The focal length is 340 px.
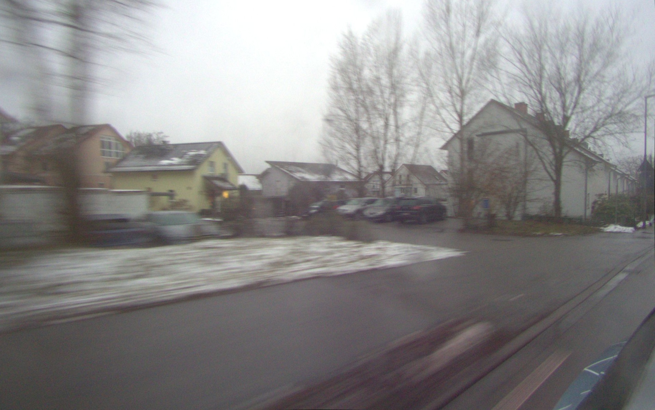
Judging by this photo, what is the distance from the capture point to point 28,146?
666 centimetres

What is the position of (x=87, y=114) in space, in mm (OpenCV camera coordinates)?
(-6128, -2173, 8818)

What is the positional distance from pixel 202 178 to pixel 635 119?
34.8 meters

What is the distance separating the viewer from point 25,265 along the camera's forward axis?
5276mm

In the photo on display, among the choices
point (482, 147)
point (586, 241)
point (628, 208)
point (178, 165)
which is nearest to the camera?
point (586, 241)

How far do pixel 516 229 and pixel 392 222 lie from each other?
730cm

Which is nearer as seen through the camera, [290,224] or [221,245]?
[221,245]

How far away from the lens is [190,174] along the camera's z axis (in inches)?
1378

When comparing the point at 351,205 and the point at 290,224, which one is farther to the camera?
the point at 351,205

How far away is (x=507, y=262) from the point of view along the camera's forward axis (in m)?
7.98

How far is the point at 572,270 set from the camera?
7432 mm

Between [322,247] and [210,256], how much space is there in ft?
10.00

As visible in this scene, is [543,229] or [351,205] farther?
[351,205]

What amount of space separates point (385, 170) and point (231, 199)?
1942cm

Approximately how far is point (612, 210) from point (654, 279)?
20038mm

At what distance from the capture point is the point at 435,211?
21.6 m

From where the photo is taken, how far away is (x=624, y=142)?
17.7m

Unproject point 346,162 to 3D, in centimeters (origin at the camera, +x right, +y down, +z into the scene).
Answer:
(208, -342, 3092)

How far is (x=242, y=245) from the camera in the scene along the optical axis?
7962 millimetres

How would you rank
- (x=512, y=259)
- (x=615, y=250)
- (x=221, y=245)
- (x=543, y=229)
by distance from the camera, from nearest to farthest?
(x=221, y=245) → (x=512, y=259) → (x=615, y=250) → (x=543, y=229)

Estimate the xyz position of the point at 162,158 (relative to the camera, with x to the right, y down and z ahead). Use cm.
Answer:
(-1769, -453, 3732)

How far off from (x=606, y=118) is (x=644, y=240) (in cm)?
721

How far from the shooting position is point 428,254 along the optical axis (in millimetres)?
8732
